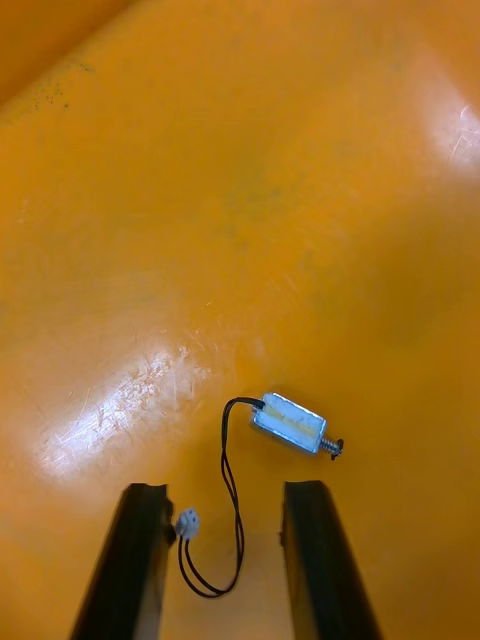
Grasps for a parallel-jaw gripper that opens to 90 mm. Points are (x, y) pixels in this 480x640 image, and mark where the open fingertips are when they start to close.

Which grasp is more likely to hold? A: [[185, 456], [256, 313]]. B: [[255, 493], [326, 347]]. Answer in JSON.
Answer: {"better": "B", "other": "misses"}

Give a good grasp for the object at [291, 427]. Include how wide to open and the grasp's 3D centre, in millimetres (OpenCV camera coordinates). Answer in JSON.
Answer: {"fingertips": [[267, 469], [315, 372]], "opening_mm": 34, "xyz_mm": [19, 35, 125]}

